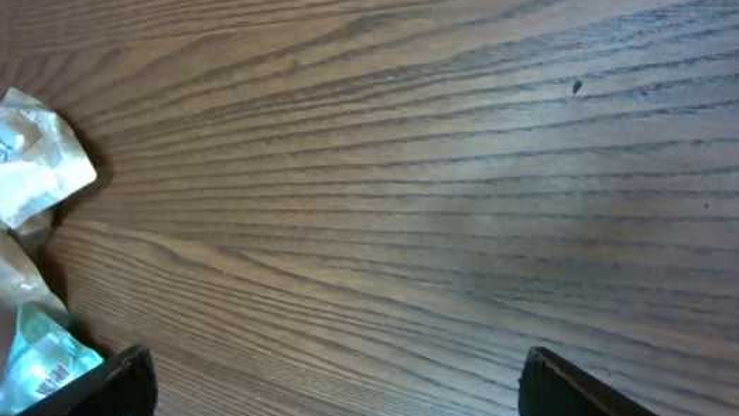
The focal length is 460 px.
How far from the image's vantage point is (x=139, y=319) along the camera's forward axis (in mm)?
301

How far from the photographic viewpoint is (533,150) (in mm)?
182

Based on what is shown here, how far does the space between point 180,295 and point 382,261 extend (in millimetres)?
143

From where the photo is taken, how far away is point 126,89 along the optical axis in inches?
11.07

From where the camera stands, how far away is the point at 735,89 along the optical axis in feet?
0.507

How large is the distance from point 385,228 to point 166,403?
20.8 centimetres

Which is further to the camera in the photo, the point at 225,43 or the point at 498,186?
the point at 225,43

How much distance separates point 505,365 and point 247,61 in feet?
0.630

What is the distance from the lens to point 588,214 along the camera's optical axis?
17.7 cm

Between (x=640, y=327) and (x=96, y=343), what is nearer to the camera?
(x=640, y=327)

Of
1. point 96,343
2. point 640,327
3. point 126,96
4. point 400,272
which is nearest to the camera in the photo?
point 640,327

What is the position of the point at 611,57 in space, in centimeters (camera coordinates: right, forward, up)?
(8.6, 16.8, 5.4)

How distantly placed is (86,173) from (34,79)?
11.4 centimetres

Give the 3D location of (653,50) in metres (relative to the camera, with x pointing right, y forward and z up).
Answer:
(0.097, 0.162, 0.054)

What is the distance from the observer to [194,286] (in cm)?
27.4

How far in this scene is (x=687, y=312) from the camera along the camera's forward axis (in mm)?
167

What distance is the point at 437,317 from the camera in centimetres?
20.8

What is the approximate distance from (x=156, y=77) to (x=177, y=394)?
0.668 ft

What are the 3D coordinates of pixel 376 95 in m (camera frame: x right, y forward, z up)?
(0.003, 0.208, 0.051)

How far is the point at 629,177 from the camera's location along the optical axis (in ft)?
0.557

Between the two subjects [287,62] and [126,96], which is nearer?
[287,62]

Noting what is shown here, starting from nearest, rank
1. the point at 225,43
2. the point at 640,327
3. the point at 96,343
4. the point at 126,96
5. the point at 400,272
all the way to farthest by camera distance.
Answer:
1. the point at 640,327
2. the point at 400,272
3. the point at 225,43
4. the point at 126,96
5. the point at 96,343
